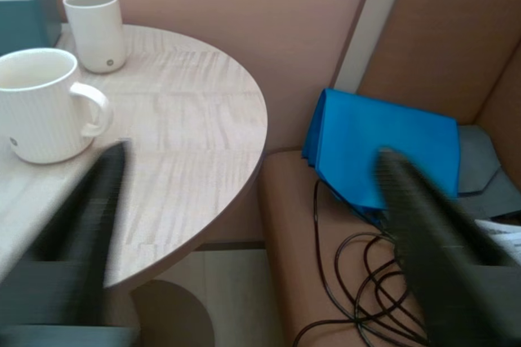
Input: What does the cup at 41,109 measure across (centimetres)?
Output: 9.5
